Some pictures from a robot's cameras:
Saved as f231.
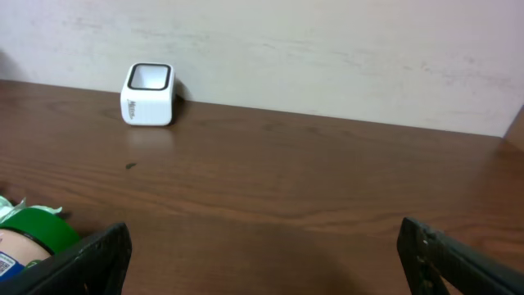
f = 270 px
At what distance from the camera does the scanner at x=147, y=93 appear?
458 millimeters from the camera.
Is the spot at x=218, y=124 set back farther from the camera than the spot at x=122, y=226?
yep
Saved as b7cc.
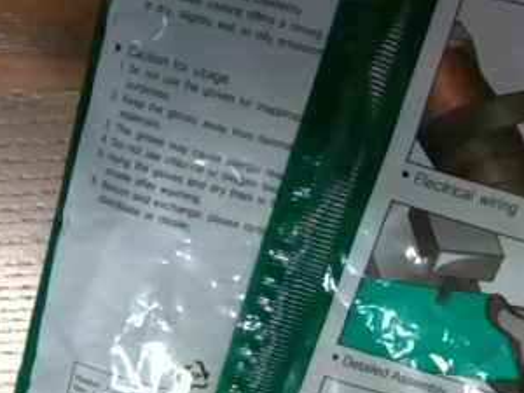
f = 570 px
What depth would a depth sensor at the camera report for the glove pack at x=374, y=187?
130 millimeters or so.
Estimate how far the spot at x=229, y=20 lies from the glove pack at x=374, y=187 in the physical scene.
~49 millimeters
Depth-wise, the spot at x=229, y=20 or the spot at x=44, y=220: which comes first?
That would be the spot at x=229, y=20.
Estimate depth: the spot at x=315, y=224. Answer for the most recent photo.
It's 132 millimeters away.
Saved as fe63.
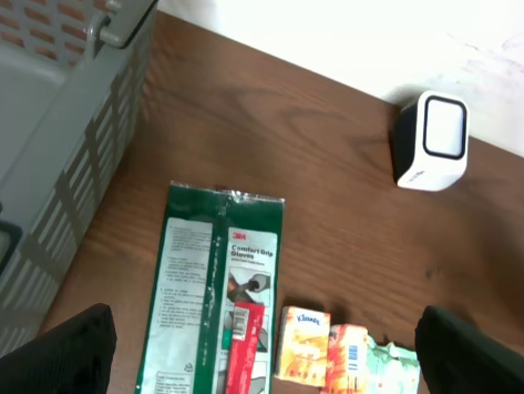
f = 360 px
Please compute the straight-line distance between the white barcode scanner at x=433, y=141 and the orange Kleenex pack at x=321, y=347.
They're about 312 millimeters apart.
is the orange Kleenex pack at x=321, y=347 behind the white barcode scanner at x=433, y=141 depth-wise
nope
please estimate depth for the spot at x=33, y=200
That's 176 millimeters.
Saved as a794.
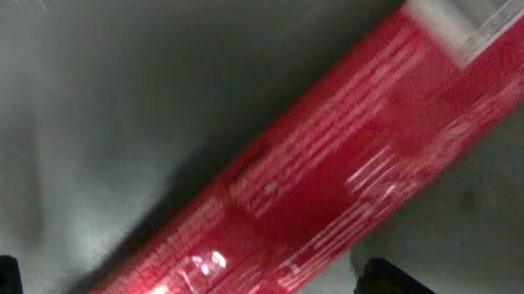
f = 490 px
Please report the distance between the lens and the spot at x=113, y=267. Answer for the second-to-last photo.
The spot at x=113, y=267 sits about 381 millimeters away.
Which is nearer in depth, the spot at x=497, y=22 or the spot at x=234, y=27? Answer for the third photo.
That's the spot at x=497, y=22.
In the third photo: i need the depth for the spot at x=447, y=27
About 455 millimeters from the camera.
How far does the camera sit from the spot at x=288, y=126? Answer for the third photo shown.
I'd say 515 millimeters.
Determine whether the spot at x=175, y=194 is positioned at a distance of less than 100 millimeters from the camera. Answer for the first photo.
nope
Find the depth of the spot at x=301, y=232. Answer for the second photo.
I'd say 133 millimeters.
